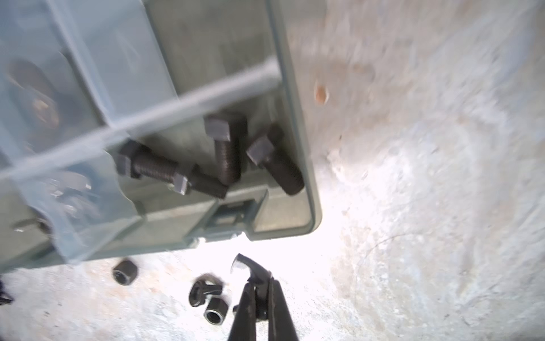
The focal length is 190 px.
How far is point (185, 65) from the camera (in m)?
0.121
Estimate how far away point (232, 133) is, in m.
0.105
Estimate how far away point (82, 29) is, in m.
0.126
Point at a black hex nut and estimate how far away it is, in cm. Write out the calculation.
Location: (265, 153)
Endpoints: (258, 134), (297, 192)
Span in the image = sqrt((297 - 258)^2 + (192 - 134)^2) = 70 px
Real span: about 4.0 cm
Distance from the camera = focal length * real span / span in the image = 190 * 4.0 / 70 = 10.9 cm
